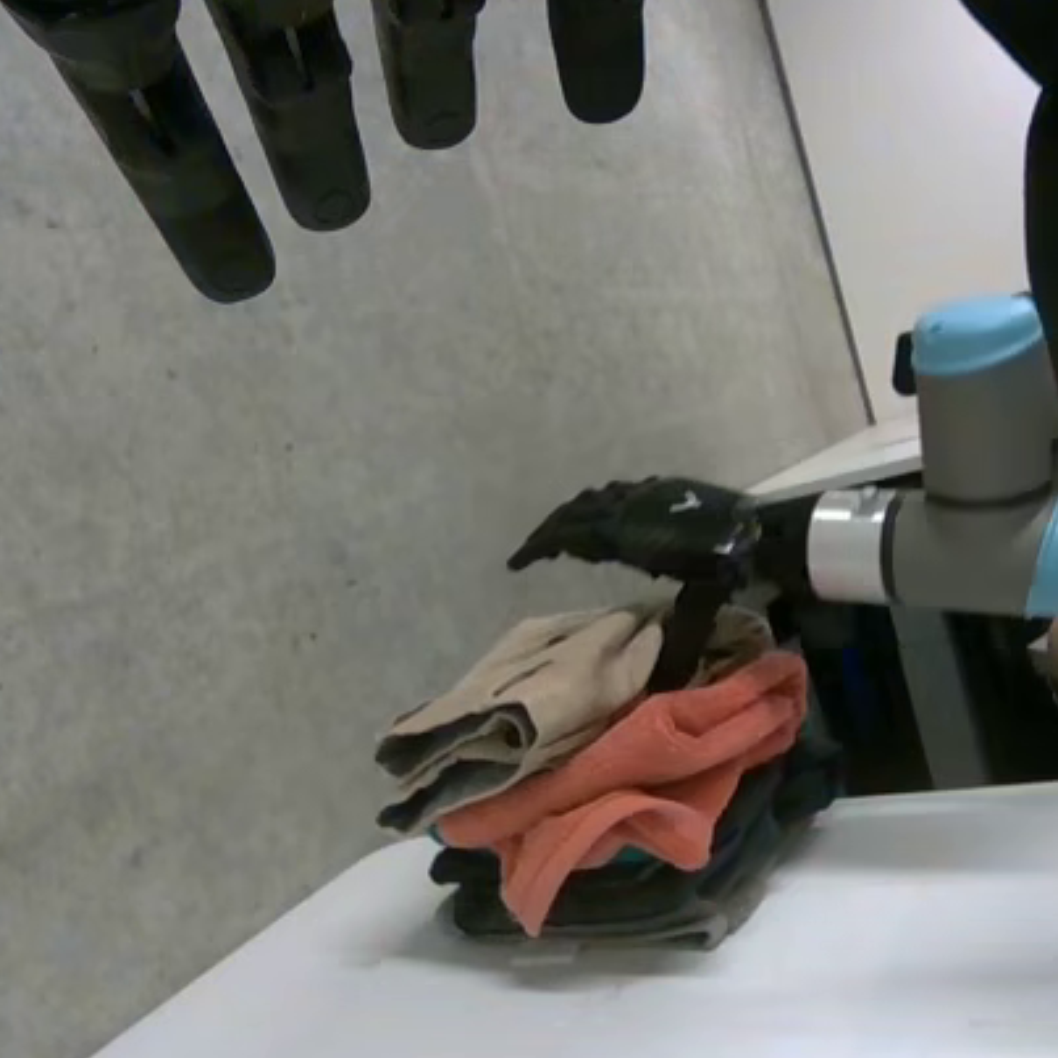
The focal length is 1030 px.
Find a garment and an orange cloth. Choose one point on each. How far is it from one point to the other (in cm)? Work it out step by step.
Garment: at (565, 673), depth ≈ 58.3 cm
Orange cloth: at (652, 786), depth ≈ 57.6 cm
Difference across the image ≈ 7.9 cm
Depth difference = 58.3 − 57.6 = 0.7 cm
Total distance = √(difference across the image² + depth difference²) = √(7.9² + 0.7²) = 7.9 cm
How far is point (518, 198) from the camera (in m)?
1.421
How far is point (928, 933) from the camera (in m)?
0.553
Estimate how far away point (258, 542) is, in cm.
91.9
